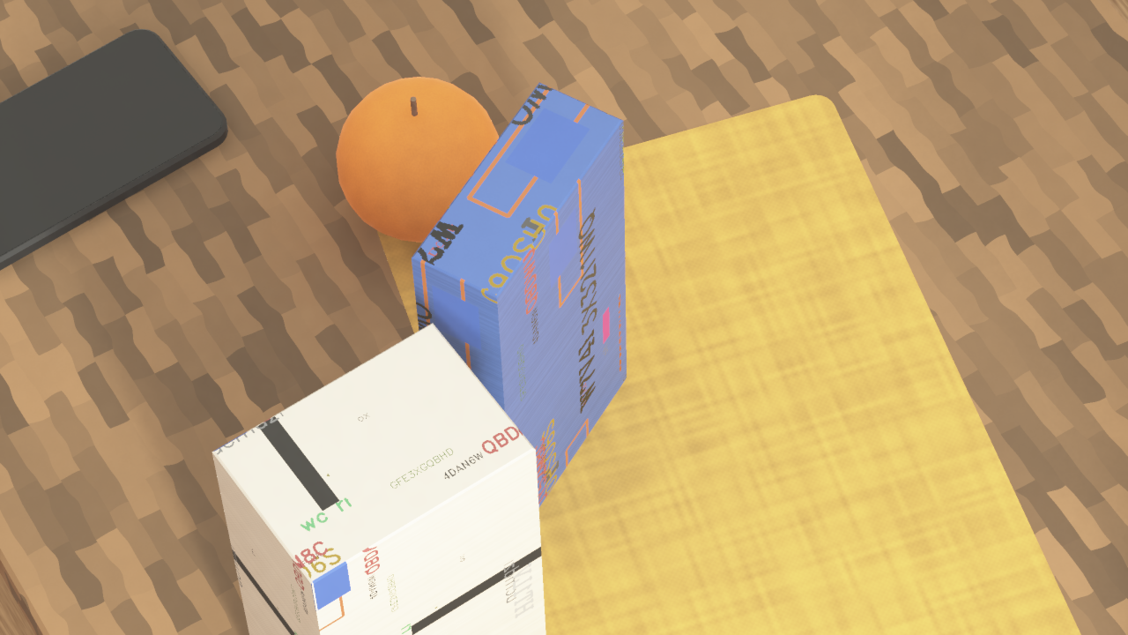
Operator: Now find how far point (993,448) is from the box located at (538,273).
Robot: approximately 0.24 m
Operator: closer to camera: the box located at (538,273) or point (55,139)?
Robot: the box located at (538,273)
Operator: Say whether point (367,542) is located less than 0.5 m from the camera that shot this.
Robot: nope
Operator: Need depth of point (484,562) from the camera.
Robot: approximately 1.26 m
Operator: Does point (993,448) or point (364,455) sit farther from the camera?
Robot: point (993,448)
